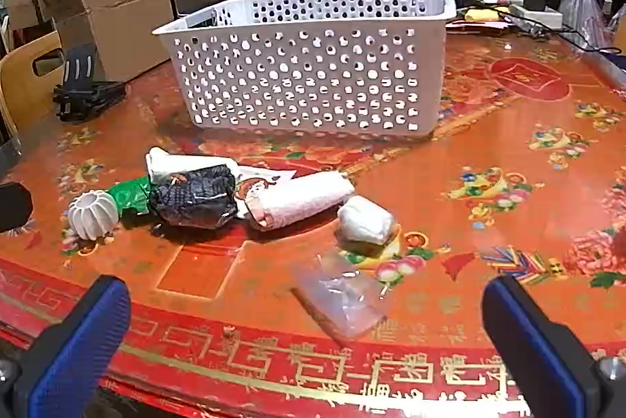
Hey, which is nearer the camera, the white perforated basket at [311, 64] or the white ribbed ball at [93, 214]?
The white ribbed ball

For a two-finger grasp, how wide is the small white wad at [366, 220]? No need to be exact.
~4 cm

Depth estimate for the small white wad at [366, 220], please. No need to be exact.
~27 cm

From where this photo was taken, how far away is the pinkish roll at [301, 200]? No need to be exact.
~29 cm

